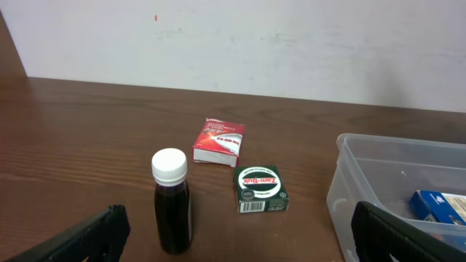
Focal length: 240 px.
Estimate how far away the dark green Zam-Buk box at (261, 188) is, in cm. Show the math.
Real size ≈ 6.3 cm
Edge pixels: (235, 190), (284, 187)
Size in the image = √((284 - 235)² + (190 - 187)²) = 49 px
Depth = focal length · real size / size in the image = 240 · 6.3 / 49 = 30.9 cm
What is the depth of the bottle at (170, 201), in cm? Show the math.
Real size ≈ 3.2 cm
Edge pixels: (155, 202), (190, 200)
Size in the image = √((190 - 155)² + (202 - 200)²) = 35 px
Depth = focal length · real size / size in the image = 240 · 3.2 / 35 = 21.9 cm
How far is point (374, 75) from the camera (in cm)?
57.3
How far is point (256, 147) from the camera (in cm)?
42.1
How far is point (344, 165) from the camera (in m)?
0.259
